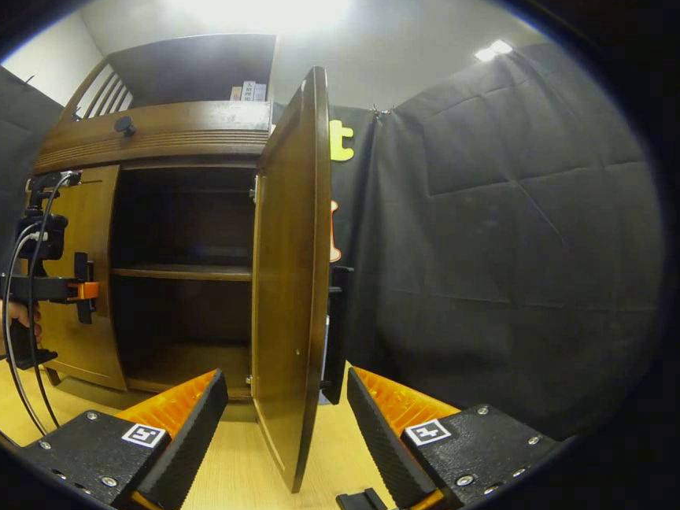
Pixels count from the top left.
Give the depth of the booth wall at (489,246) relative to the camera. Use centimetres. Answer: 62.3
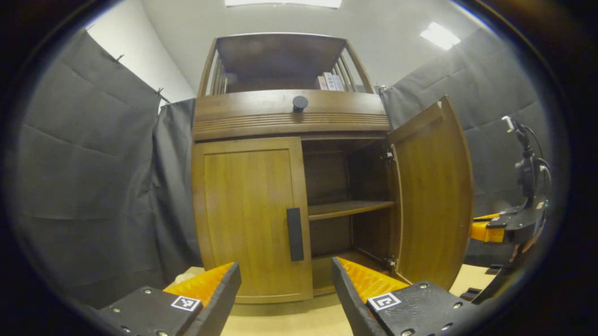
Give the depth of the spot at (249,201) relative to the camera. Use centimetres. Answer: 28.3
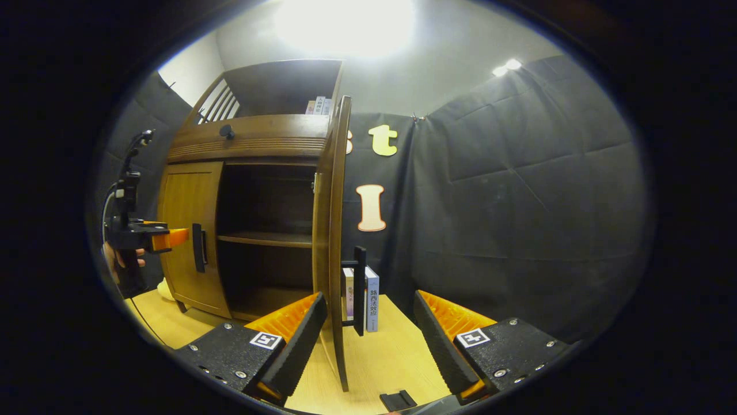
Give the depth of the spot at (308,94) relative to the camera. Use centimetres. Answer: 70.3
